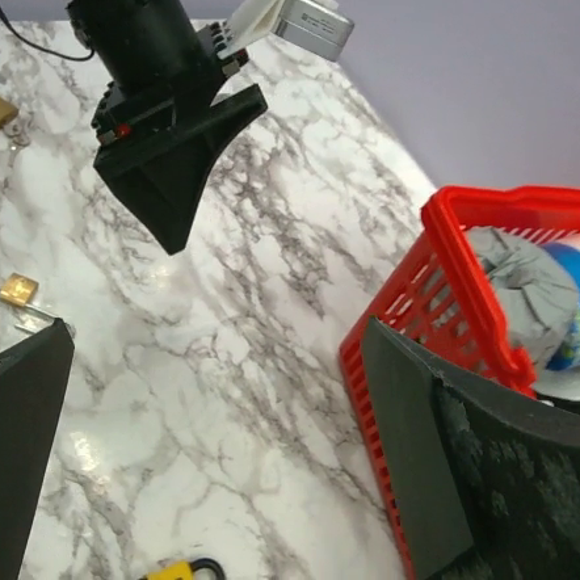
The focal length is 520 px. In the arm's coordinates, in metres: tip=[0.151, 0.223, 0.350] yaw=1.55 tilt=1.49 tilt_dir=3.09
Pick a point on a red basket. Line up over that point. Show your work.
Red basket: pixel (437, 298)
Spot straight below the gripper: (90, 524)
Offset right in the picture ≈ 0.225 m
Offset up in the picture ≈ 0.142 m
Picture right, in the arm's axes = (cos(yaw), sin(yaw)) = (cos(1.55), sin(1.55)) = (0.021, 1.000)
Picture up, in the arm's axes = (-sin(yaw), cos(yaw)) = (-1.000, 0.021)
Move = offset right · picture right + offset up · picture up = 0.225 · (0.021, 1.000) + 0.142 · (-1.000, 0.021) = (-0.137, 0.228) m
New position = tip + move = (0.151, 0.223) + (-0.137, 0.228) = (0.014, 0.451) m
Distance to move = √((-0.137)² + 0.228²) = 0.266 m
Lined up to begin with (within 0.02 m)? 0.266 ≥ 0.02, so no
